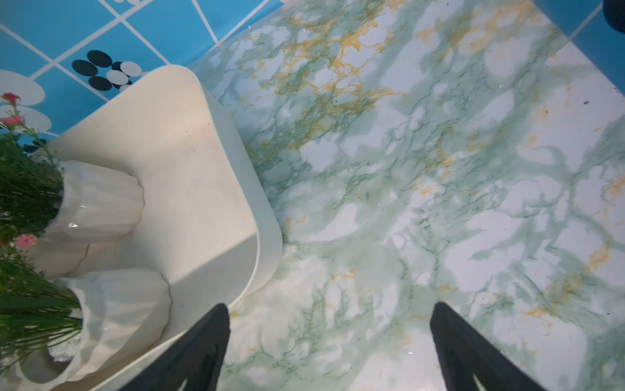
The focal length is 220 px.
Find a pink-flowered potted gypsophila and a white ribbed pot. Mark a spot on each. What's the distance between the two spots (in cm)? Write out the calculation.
Pink-flowered potted gypsophila: at (68, 202), depth ≈ 23.0 cm
White ribbed pot: at (124, 300), depth ≈ 22.0 cm
Difference across the image ≈ 11.4 cm
Depth difference = 23.0 − 22.0 = 1.0 cm
Straight-line distance = √(difference across the image² + depth difference²) = √(11.4² + 1.0²) = 11.4 cm
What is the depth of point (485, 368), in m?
0.061
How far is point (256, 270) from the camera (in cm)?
18.1
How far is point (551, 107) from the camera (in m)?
0.242
